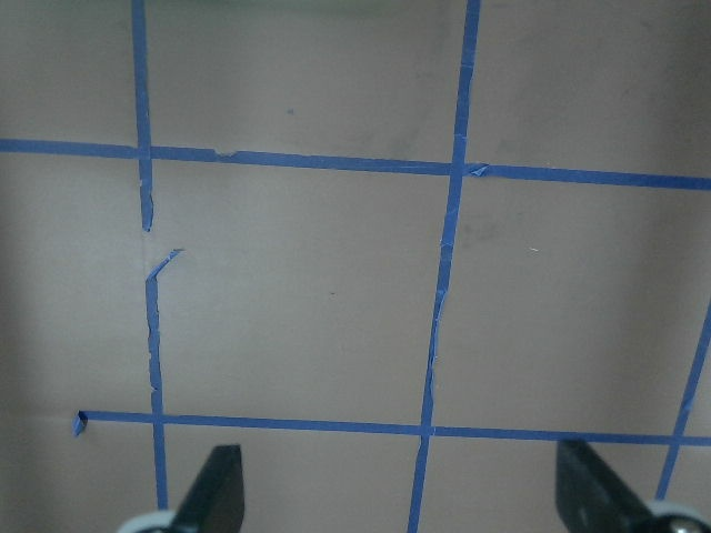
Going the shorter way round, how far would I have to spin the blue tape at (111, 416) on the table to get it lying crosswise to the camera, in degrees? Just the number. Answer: 0
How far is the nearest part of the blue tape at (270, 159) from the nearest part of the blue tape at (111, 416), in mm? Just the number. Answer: 227
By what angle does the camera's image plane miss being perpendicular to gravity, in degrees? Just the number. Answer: 17
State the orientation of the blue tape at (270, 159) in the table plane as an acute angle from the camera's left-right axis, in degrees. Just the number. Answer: 3
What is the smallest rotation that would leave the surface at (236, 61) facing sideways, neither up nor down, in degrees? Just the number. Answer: 90
